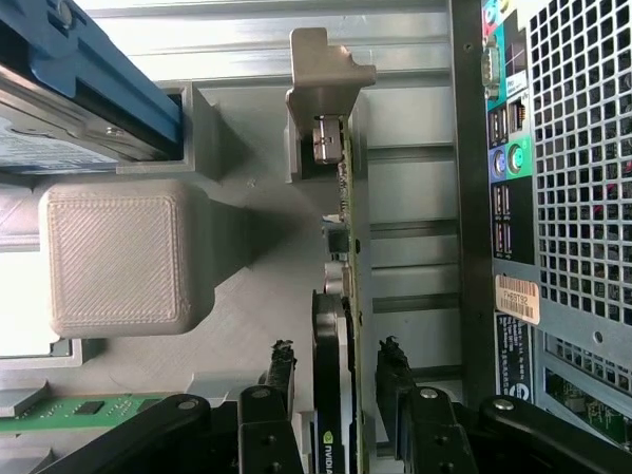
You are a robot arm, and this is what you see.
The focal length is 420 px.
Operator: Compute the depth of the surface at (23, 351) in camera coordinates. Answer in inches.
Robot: about 7.8 inches
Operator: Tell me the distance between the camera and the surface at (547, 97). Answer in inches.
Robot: about 6.2 inches
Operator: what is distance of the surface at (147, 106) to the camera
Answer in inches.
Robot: about 5.6 inches
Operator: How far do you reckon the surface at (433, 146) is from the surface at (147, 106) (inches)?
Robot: about 5.7 inches
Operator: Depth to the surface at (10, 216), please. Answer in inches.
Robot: about 8.3 inches
